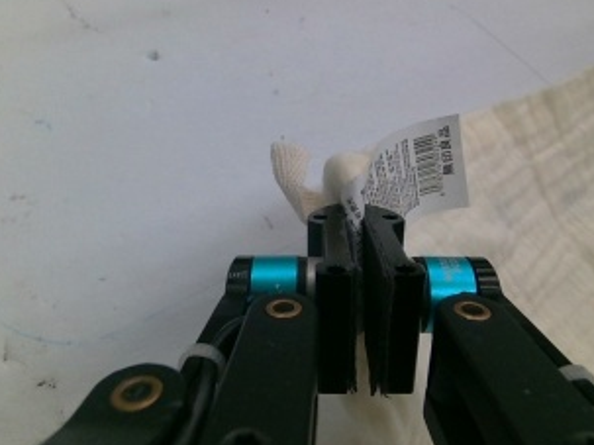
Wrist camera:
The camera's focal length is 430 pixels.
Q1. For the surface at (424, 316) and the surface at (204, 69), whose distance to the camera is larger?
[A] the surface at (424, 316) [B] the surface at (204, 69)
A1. B

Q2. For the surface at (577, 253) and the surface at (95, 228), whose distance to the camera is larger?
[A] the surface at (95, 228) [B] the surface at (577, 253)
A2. B

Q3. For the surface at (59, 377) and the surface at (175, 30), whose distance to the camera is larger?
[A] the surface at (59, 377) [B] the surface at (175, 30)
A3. B

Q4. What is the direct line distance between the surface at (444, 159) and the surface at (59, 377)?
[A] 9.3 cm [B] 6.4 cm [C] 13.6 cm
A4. C

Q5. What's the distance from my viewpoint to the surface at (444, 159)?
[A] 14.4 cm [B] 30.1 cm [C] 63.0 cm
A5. A

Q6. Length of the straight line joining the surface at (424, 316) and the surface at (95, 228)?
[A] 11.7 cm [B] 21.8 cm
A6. A

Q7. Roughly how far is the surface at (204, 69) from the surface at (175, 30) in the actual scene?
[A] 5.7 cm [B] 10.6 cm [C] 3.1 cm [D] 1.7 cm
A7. C

